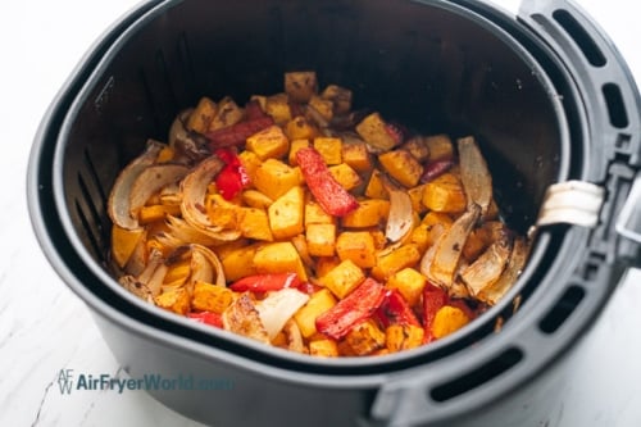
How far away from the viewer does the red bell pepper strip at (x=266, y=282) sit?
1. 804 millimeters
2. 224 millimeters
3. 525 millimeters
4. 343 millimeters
3
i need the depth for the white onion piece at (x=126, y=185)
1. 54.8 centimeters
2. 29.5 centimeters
1
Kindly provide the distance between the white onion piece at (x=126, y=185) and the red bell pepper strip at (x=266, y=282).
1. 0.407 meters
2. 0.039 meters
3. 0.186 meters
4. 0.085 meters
4
